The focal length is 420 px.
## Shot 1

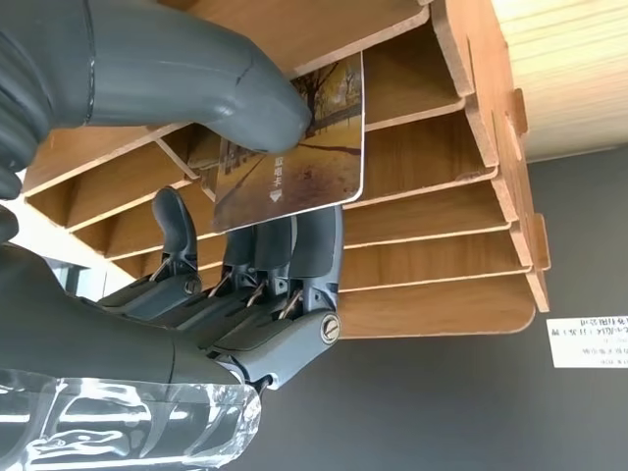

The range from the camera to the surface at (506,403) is 240 mm.
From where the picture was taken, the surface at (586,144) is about 299 mm away.
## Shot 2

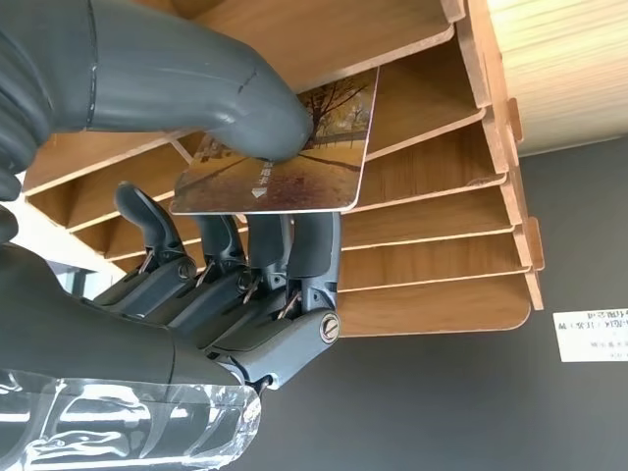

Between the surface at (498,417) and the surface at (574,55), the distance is 202 mm.
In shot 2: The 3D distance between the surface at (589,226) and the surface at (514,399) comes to 121 mm.
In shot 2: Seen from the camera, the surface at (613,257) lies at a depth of 253 mm.
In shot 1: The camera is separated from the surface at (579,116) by 273 mm.
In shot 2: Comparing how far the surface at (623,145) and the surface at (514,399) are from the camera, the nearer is the surface at (514,399).
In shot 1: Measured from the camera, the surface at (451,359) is 266 mm away.
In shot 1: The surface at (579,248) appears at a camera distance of 271 mm.
